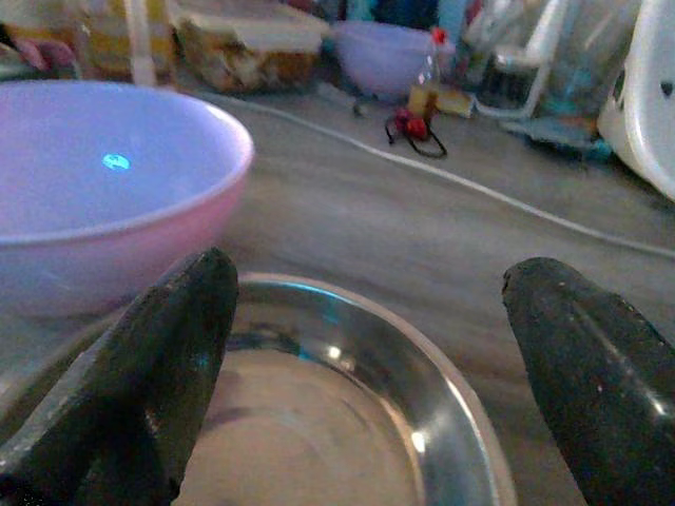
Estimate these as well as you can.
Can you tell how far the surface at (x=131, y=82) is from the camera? About 33.6 cm from the camera.
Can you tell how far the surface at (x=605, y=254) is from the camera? About 27.6 cm from the camera.
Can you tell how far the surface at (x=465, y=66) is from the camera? About 52.4 cm from the camera.
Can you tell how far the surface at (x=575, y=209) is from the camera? About 32.6 cm from the camera.
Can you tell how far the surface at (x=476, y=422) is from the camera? About 13.3 cm from the camera.
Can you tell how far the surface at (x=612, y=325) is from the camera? About 6.9 cm from the camera.
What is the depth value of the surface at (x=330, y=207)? 29.2 cm or so.
